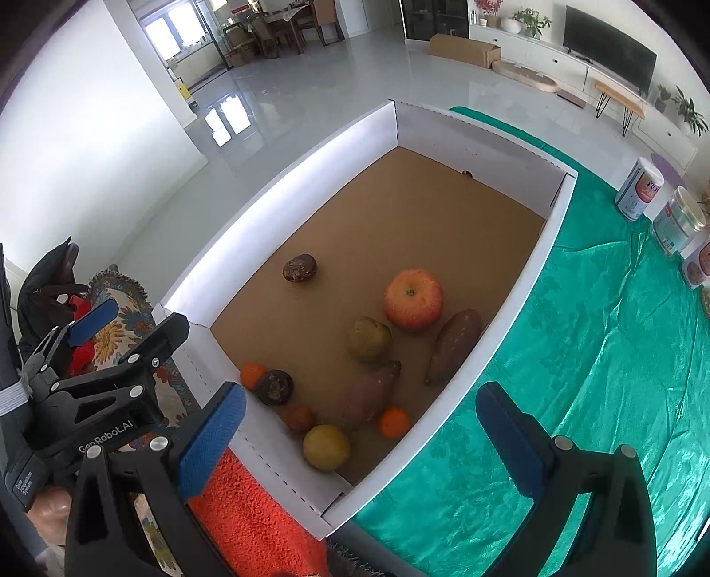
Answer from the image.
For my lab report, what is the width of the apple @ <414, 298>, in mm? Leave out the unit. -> 67
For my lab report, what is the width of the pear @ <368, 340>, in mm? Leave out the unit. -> 49
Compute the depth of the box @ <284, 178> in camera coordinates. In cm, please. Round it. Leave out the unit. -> 34
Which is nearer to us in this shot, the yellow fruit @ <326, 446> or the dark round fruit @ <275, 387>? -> yellow fruit
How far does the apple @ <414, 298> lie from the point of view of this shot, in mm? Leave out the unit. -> 290
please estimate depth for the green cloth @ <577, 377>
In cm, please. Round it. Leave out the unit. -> 25
